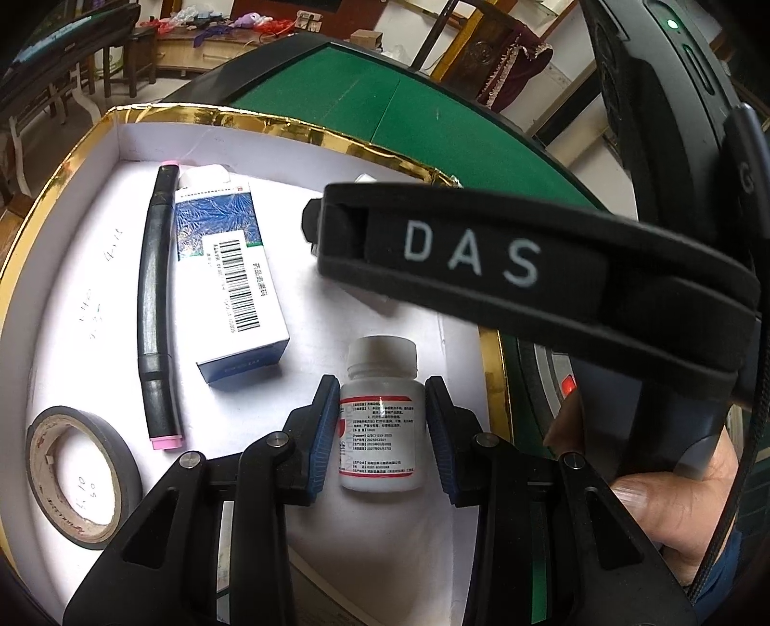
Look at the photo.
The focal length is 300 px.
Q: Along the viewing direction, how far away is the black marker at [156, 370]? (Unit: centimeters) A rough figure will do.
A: approximately 10 cm
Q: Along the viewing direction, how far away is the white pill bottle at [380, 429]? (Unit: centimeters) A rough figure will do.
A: approximately 10 cm
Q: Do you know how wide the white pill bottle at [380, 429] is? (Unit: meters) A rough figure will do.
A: approximately 0.03 m
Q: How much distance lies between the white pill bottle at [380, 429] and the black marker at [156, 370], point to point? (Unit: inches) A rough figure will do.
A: approximately 4 in
